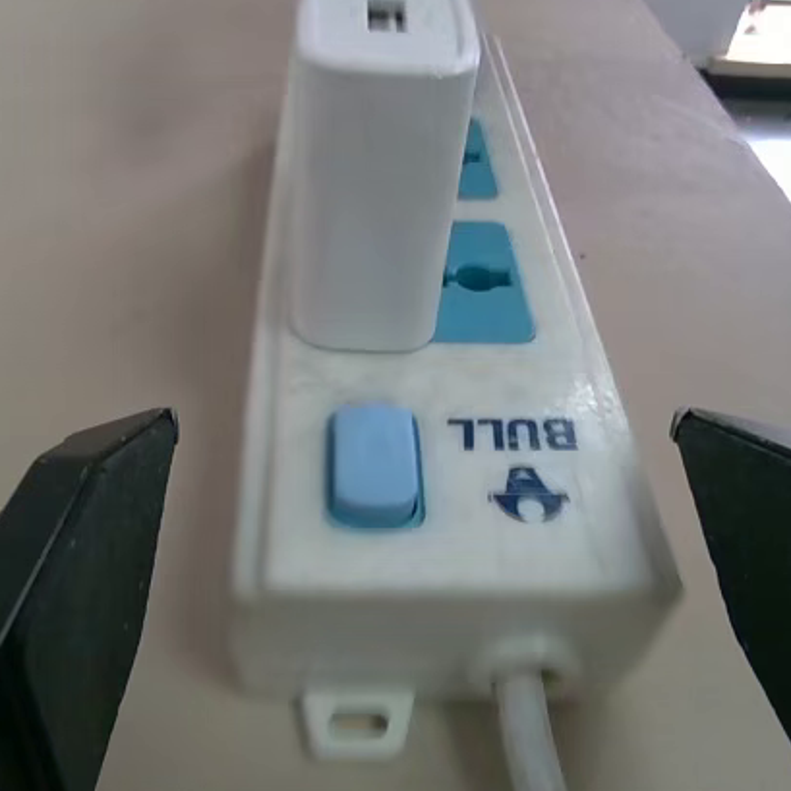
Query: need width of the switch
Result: roughly 1.2cm
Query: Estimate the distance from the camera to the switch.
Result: roughly 10.3cm
